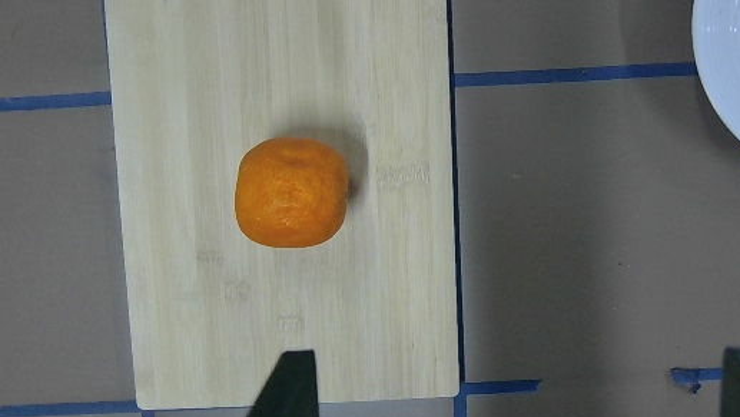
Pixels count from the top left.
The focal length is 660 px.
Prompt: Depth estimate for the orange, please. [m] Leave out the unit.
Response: 0.427

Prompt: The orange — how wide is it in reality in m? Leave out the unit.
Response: 0.074

